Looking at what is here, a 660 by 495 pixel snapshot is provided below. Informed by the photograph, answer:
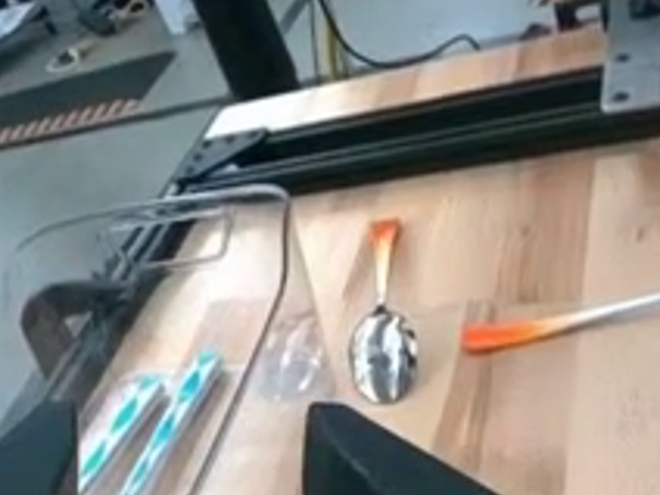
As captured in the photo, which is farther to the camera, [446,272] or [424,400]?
[446,272]

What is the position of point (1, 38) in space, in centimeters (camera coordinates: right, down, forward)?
(-151.7, -97.6, 450.4)

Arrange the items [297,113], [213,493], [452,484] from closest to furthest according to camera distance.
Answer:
[452,484] → [213,493] → [297,113]

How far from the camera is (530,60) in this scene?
0.767 metres

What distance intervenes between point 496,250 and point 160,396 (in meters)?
0.204

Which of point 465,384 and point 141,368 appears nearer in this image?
point 465,384

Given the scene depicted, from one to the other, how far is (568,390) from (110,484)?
0.729ft

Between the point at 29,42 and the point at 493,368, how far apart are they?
4625 millimetres

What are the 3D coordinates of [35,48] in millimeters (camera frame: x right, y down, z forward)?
(-1398, -957, 4664)

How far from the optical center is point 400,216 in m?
0.658

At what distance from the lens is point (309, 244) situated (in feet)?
2.168

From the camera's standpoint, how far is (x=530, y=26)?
3071 mm

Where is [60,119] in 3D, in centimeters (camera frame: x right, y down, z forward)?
(-102.0, -48.8, 373.0)

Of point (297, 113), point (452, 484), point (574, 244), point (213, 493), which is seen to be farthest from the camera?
point (297, 113)

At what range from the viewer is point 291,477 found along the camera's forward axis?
48.2 centimetres

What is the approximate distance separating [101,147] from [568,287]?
9.785ft

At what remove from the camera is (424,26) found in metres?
3.323

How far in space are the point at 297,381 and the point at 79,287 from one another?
17.4 centimetres

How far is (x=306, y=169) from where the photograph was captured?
0.718 m

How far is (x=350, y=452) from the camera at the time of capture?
0.093 meters

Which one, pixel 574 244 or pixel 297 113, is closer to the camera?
pixel 574 244

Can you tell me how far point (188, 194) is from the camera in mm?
752

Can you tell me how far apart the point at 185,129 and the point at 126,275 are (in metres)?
2.692
